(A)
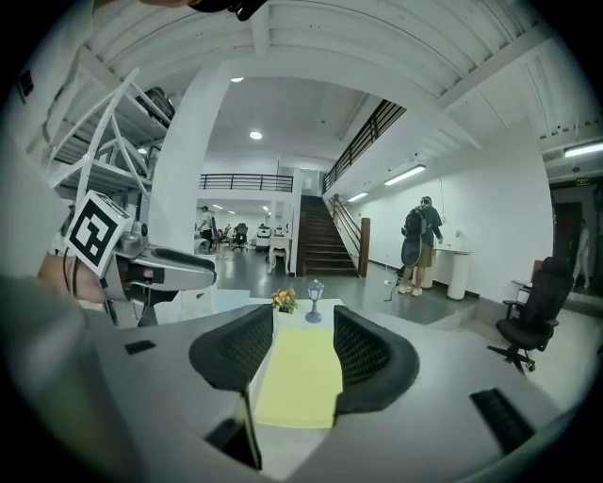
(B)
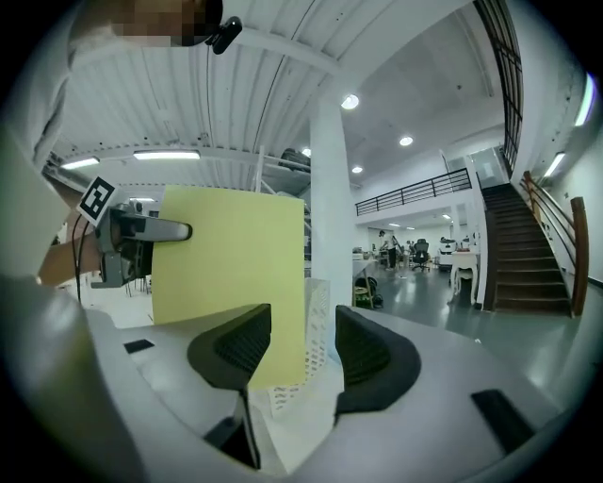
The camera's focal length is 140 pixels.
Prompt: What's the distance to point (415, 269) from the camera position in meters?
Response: 4.52 m

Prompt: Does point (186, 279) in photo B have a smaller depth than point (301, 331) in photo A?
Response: yep

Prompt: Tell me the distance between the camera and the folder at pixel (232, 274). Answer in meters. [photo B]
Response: 0.19 m

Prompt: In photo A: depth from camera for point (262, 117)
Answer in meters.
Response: 4.67 m

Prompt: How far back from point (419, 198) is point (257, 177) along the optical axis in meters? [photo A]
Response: 3.68 m

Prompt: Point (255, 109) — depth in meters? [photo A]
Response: 4.24 m

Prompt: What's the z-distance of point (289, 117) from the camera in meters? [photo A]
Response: 4.79 m

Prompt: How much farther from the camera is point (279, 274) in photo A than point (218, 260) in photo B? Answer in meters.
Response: 2.63 m

